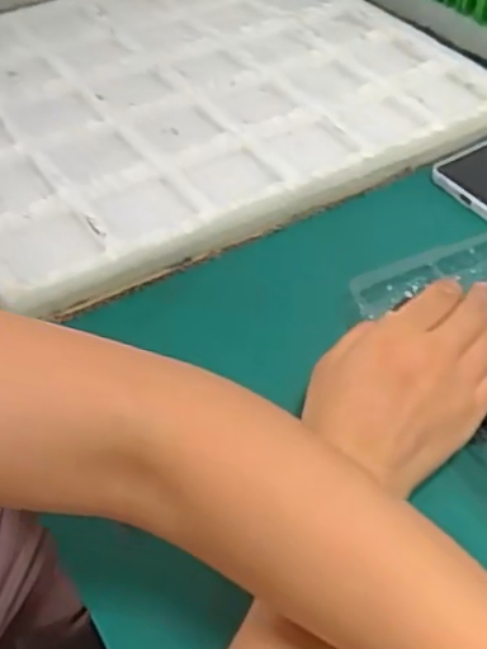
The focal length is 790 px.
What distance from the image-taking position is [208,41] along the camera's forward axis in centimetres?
65.6

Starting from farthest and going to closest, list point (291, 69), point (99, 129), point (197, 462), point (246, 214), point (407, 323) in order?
point (291, 69), point (99, 129), point (246, 214), point (407, 323), point (197, 462)

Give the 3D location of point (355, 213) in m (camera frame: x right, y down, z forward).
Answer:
(0.084, -0.083, 0.588)

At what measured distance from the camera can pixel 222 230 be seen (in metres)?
0.506

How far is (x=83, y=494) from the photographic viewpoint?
269 mm

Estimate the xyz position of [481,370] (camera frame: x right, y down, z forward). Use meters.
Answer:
(0.119, 0.023, 0.395)

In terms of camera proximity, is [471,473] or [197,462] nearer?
[197,462]

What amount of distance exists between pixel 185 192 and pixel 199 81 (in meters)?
0.141

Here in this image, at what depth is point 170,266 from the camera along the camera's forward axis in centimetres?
50.2

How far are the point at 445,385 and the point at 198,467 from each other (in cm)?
16.9

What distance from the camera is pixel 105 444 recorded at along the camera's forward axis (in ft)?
0.856

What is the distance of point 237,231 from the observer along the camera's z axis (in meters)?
0.514

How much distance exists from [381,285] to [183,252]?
4.93 inches

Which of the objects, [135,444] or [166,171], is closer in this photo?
[135,444]

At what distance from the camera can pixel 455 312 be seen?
15.84 inches

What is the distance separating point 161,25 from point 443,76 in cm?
24.7

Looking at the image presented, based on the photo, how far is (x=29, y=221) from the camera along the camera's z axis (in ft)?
1.618

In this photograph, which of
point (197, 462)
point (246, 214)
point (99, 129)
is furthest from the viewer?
point (99, 129)

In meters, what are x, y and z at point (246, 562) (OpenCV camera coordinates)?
(0.001, 0.081, 0.270)

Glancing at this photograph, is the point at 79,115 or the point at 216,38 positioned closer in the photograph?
the point at 79,115

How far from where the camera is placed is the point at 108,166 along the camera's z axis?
1.754ft

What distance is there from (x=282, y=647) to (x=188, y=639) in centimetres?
5.6

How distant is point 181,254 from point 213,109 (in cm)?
14.9
